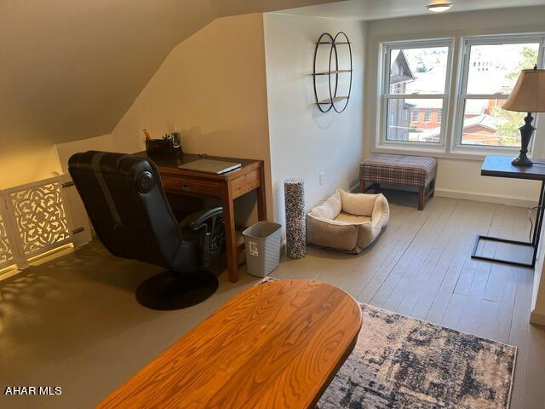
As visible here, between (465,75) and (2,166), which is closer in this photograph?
(2,166)

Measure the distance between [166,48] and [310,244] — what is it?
6.30 feet

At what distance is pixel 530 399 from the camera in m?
1.84

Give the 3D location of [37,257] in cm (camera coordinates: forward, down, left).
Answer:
(348, 45, 197)

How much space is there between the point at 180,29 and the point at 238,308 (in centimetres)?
216

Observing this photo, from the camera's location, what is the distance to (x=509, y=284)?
109 inches

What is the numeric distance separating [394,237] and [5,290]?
10.1ft

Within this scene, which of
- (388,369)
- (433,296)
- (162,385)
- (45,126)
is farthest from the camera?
(45,126)

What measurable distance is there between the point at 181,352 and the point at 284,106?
213 centimetres

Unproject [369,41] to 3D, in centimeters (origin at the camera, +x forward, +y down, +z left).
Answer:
(449, -177, -105)

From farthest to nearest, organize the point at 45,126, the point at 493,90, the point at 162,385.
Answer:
1. the point at 493,90
2. the point at 45,126
3. the point at 162,385

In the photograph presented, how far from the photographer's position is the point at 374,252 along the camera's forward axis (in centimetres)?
331

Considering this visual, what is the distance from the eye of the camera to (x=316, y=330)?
160cm

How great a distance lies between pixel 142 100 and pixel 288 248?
1790 millimetres

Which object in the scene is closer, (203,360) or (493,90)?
(203,360)

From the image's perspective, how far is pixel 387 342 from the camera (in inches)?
87.4

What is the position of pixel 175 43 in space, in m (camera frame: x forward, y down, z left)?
(3.16, -1.23, 0.74)

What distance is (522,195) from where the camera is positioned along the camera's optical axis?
412 cm

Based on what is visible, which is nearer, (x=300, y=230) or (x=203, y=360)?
(x=203, y=360)

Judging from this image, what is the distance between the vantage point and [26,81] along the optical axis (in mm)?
2559

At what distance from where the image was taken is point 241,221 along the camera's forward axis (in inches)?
136

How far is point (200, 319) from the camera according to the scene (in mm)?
2537

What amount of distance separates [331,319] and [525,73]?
6.98 feet
